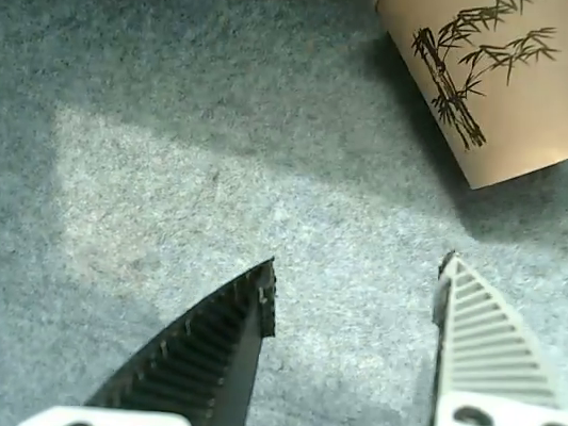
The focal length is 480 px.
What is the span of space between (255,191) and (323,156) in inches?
1.46

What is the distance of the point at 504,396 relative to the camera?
0.081 m

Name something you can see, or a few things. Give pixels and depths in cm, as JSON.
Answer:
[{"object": "bamboo cup", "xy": [493, 64], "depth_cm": 16.9}]

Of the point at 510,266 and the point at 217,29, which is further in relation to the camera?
the point at 217,29

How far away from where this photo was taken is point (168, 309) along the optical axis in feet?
0.766

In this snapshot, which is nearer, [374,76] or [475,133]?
[475,133]

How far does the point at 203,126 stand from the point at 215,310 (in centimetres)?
14.7

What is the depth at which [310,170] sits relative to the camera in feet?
0.755

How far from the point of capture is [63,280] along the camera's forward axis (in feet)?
0.802

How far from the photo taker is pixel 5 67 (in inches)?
10.49

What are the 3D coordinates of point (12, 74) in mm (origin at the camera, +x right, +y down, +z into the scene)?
(-147, -75, 265)

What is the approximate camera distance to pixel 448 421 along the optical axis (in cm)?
7.4

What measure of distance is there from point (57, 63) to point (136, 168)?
7.6 cm

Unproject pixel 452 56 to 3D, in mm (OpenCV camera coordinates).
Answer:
(63, -58, 176)

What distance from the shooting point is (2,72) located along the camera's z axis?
26.6 cm

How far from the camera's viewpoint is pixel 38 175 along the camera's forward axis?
0.834ft

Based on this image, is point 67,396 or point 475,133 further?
point 67,396

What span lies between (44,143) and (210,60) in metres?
0.097
